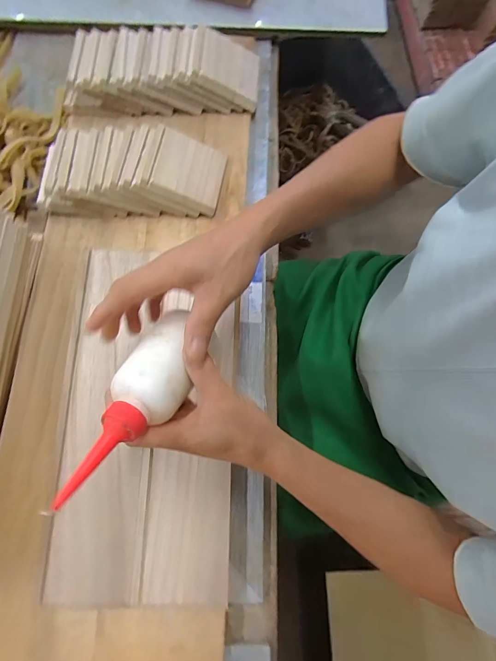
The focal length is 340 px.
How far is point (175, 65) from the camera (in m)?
0.444
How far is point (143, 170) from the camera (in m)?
0.407
